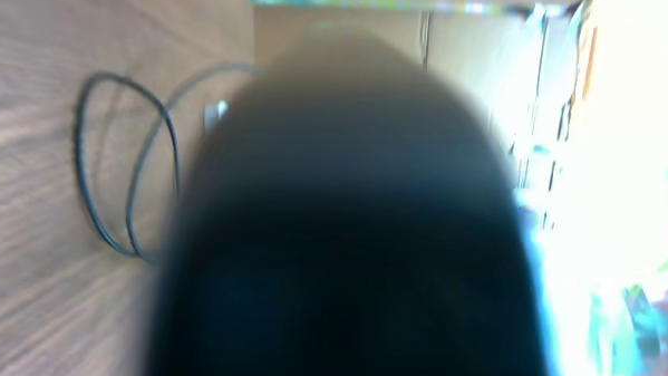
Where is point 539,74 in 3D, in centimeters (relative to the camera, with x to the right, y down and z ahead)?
(53.5, -29.6, 93.2)

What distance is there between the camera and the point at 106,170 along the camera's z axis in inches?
12.65

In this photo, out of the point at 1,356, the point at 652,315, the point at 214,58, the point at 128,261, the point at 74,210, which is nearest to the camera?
the point at 1,356

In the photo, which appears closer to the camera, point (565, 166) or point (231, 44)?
point (231, 44)

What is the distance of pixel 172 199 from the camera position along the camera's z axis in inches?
17.86

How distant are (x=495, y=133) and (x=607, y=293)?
632mm

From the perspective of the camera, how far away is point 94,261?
30.6 centimetres

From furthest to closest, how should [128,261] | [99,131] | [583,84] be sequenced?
[583,84]
[128,261]
[99,131]

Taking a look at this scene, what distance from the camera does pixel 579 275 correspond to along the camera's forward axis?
107.0 centimetres

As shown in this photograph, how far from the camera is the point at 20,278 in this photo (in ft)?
0.767

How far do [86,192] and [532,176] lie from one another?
103.2 cm

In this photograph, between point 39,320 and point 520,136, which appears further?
point 520,136

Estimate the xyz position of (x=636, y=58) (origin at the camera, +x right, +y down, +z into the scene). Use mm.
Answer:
(780, -334, 917)

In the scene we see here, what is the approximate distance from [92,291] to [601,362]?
1.445m

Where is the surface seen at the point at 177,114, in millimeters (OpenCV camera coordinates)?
(-201, -95, 471)

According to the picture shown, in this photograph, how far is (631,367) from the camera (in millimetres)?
1141

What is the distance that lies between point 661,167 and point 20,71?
4.387 feet

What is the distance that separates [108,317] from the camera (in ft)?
1.067

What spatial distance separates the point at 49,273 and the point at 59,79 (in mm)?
140

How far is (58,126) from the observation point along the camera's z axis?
0.265m

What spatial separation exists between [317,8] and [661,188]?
1068mm

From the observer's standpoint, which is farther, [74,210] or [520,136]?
[520,136]

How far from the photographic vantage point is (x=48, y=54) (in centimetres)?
25.6
